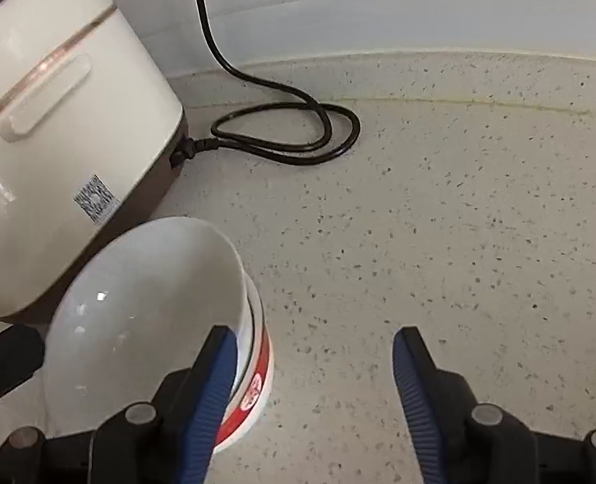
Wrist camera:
Tell which is farther away: point column 429, row 111 or point column 549, row 154.
A. point column 549, row 154
B. point column 429, row 111
Answer:
B
How far away does point column 263, row 254 sit from the point where this was shot?
A. 262 millimeters
B. 473 millimeters
C. 854 millimeters
D. 1540 millimeters
Answer:
A
Tell me the distance from the camera to point column 574, row 69.
A. 441 millimeters
B. 216 millimeters
C. 1848 millimeters
D. 903 millimeters
Answer:
B
